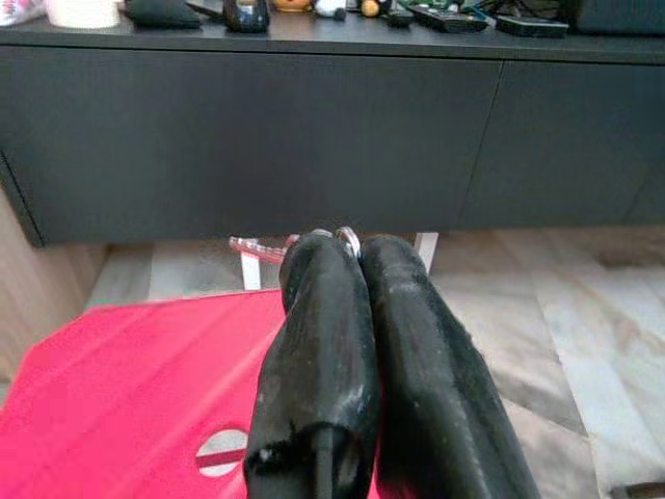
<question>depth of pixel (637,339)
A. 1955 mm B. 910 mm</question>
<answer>B. 910 mm</answer>
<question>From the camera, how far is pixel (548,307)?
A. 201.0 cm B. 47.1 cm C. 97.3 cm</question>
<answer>C. 97.3 cm</answer>
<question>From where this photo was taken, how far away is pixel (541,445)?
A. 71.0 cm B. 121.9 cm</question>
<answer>A. 71.0 cm</answer>
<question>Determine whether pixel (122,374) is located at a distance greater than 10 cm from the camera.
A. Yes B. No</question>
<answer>A. Yes</answer>
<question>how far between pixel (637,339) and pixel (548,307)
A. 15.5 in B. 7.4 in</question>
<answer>B. 7.4 in</answer>
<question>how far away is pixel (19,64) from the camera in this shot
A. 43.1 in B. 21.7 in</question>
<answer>B. 21.7 in</answer>
